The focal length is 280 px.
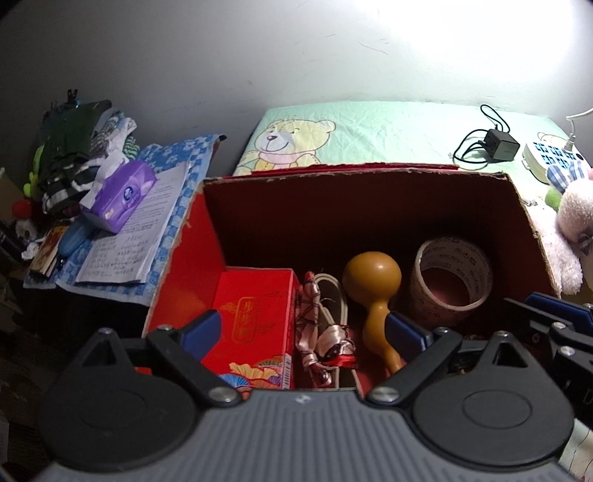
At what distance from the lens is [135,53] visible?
0.458m

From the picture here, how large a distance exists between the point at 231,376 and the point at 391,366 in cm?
14.1

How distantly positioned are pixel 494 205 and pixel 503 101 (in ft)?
1.633

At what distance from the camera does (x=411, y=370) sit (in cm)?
6.8

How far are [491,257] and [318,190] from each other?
0.190 meters

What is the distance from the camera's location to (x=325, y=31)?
1.427 ft

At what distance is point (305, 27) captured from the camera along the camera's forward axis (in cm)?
43.1

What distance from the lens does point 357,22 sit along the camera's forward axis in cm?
40.9

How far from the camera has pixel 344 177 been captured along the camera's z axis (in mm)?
226

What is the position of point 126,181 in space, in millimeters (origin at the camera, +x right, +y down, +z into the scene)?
(-352, -128, 447)

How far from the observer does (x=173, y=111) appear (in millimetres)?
612

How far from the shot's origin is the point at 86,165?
17.35 inches

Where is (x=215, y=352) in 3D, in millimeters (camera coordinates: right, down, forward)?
(-84, 97, 232)

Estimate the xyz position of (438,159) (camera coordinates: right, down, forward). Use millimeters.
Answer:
(221, -145, 408)

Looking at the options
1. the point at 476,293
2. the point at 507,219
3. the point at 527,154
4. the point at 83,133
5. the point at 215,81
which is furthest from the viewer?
the point at 215,81

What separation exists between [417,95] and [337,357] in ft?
1.908

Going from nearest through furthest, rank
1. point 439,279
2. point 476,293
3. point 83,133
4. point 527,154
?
point 476,293
point 439,279
point 527,154
point 83,133

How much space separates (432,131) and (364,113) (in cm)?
14.8

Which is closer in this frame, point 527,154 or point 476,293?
point 476,293

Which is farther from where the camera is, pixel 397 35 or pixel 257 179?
pixel 397 35

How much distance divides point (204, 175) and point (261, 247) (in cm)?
29.0

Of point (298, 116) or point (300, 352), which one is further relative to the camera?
point (298, 116)

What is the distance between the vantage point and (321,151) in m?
0.456
